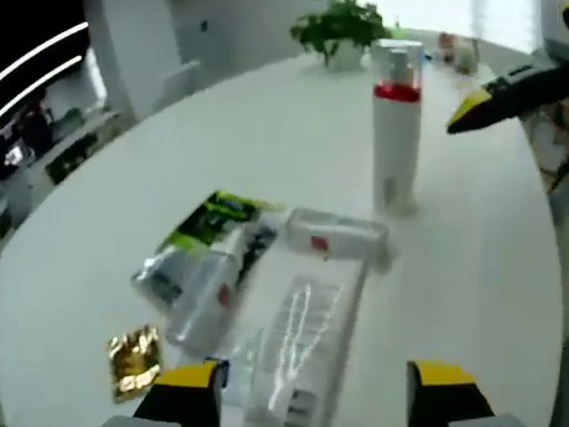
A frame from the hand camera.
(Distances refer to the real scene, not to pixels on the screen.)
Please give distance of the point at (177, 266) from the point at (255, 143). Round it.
~27 centimetres
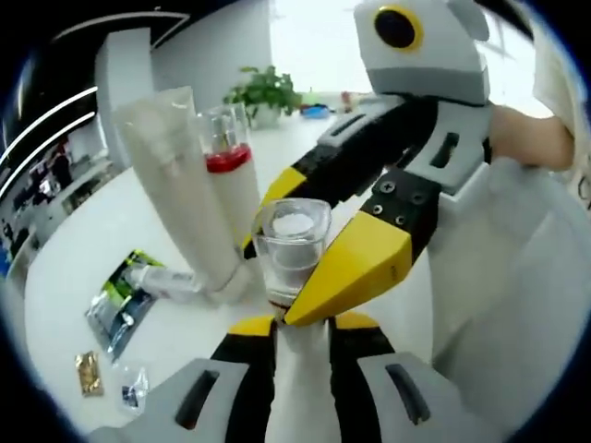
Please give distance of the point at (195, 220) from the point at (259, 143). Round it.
~60 centimetres
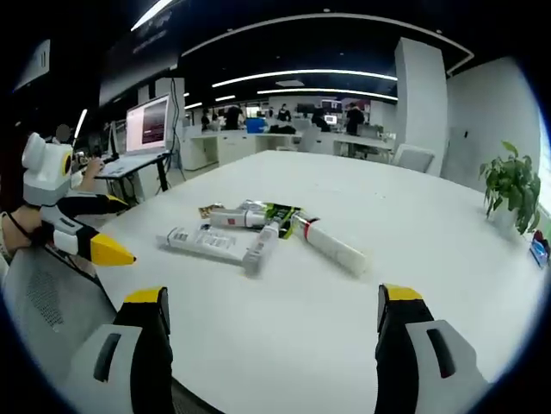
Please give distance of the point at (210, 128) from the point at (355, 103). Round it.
~401 centimetres
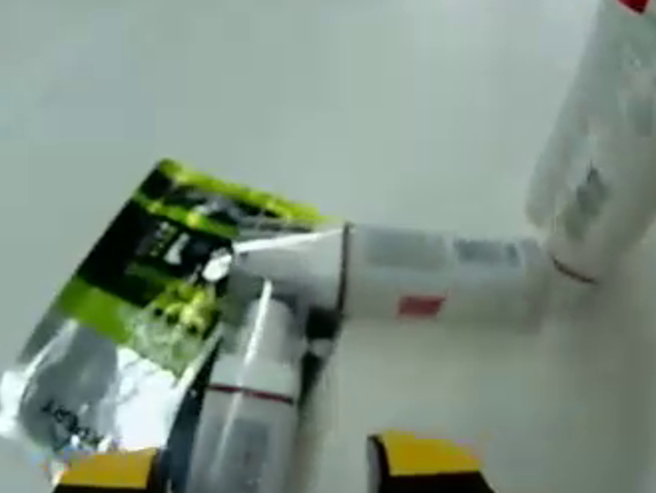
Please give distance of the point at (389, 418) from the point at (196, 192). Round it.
~14 centimetres
